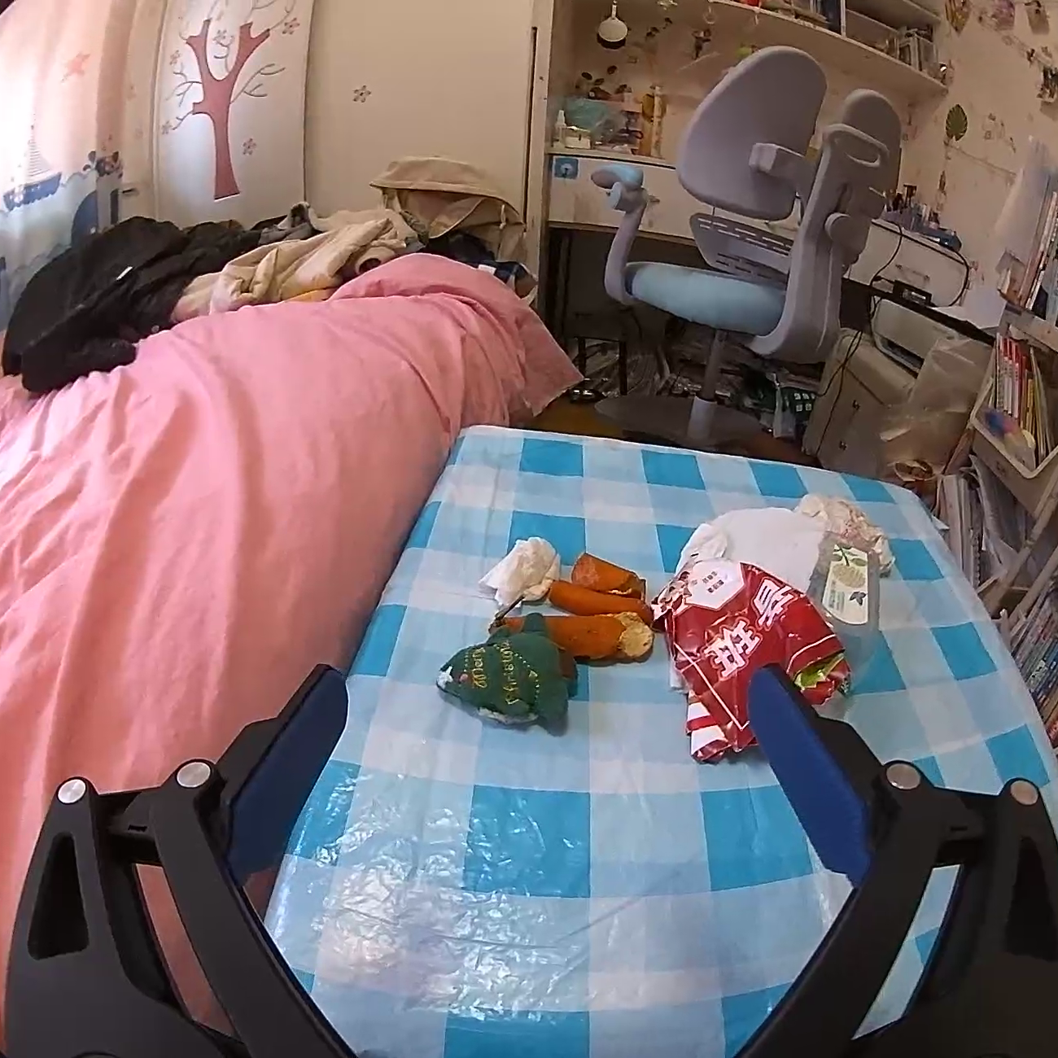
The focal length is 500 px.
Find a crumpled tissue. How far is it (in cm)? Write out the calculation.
Position in the image: (523, 566)
Opposite edges: (504, 557), (545, 597)
Apparent size = √((545 − 504)² + (597 − 557)²) = 57 px
Physical size ≈ 3.6 cm
Depth = focal length × physical size ÷ apparent size = 500 × 3.6 ÷ 57 = 31.6 cm
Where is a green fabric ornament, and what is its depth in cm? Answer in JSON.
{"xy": [511, 675], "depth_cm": 24.3}
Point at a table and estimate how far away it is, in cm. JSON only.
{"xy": [588, 895], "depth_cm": 17.4}
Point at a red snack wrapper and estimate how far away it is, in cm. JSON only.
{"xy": [743, 643], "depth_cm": 25.6}
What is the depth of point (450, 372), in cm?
52.4
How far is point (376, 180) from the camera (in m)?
0.909
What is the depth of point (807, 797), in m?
0.069
